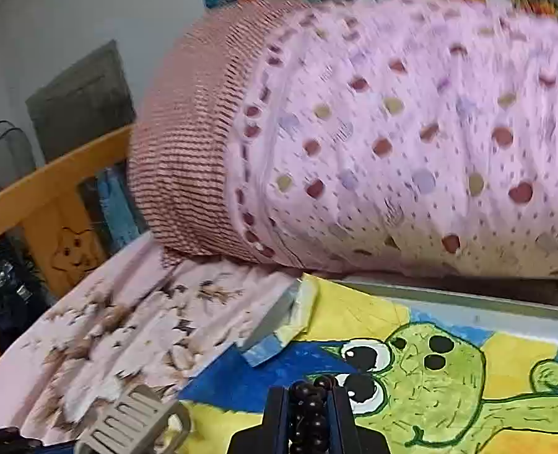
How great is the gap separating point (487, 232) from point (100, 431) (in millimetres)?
289

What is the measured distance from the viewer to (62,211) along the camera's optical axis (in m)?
0.555

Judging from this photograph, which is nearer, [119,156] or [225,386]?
[225,386]

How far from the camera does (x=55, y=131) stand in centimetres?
174.7

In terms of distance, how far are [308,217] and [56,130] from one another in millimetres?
1893

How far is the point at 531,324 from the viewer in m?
0.286

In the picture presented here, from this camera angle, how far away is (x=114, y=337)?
44.2 cm

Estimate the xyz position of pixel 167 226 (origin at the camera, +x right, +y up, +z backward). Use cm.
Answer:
(-15.8, 0.4, -52.7)

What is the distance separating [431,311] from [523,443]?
0.159 m

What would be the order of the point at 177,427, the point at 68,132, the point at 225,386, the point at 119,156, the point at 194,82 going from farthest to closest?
1. the point at 68,132
2. the point at 119,156
3. the point at 194,82
4. the point at 225,386
5. the point at 177,427

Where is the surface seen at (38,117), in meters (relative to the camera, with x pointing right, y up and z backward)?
(-1.330, 0.675, -1.772)

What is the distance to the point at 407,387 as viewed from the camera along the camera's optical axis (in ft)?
0.941

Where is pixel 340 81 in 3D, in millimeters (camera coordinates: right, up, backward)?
(62, 155, -378)

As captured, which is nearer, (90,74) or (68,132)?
(90,74)

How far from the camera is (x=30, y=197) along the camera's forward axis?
1.639 ft

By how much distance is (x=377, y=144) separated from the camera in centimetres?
32.6

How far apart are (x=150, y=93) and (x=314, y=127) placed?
0.337 m

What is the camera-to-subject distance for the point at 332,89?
0.381m

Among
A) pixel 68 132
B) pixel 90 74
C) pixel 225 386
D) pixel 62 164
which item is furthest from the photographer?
pixel 68 132

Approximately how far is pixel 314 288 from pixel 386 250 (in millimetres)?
82

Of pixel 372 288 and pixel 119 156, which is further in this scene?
pixel 119 156

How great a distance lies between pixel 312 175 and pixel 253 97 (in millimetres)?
137

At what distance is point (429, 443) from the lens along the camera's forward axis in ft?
0.764
